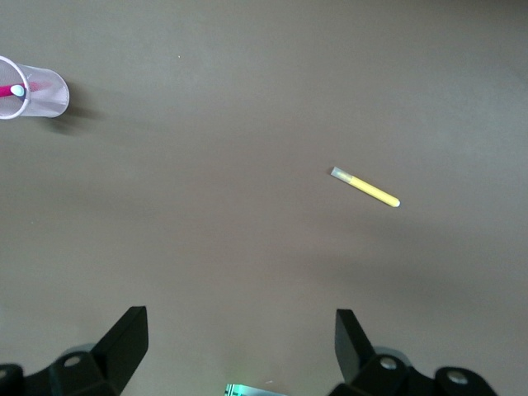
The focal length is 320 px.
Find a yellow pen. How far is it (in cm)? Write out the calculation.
Location: (365, 186)
Edges: (331, 170), (399, 205)
Size in the image = sqrt((399 - 331)**2 + (205 - 170)**2) = 76 px
Real size ~ 13.4 cm
Distance from the camera = focal length * real size / size in the image = 320 * 13.4 / 76 = 56.4 cm
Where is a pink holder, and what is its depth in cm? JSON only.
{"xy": [37, 91], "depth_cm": 48.1}
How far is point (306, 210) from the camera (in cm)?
58.1
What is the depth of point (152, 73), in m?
0.54
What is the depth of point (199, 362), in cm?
67.4
